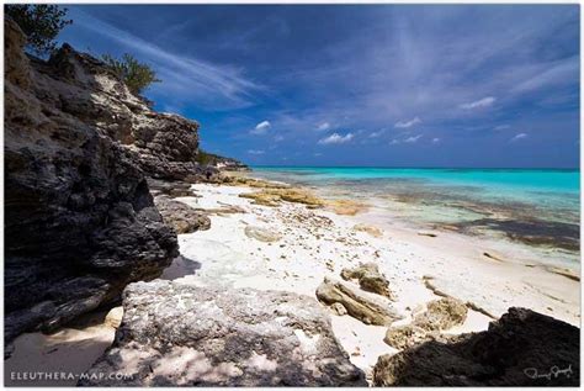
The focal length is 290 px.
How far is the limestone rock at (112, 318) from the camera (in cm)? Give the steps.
Edges: (115, 307), (115, 328)
Real size ≈ 31.3 cm
Apparent size = 328 - 307 = 21 px
Distance = focal length × real size / apparent size = 290 × 31.3 / 21 = 432.2 cm
